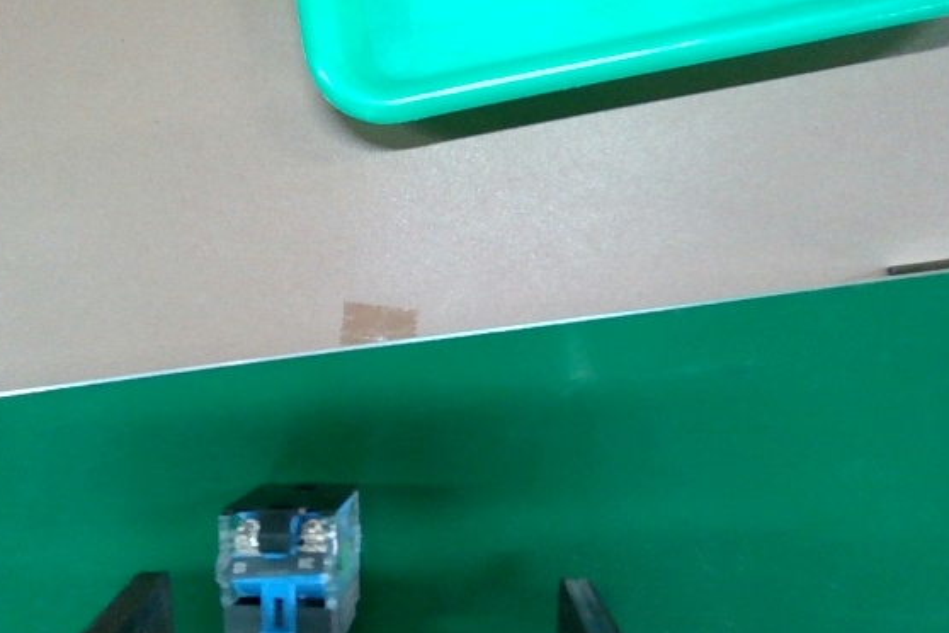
the green tray near [419, 29] left/right of gripper:
right
measured depth of the green tray near [419, 29] (metres):
0.25
tool-frame up/down offset to the green tray near [419, 29] (metres; use signs: + is up):
+0.17
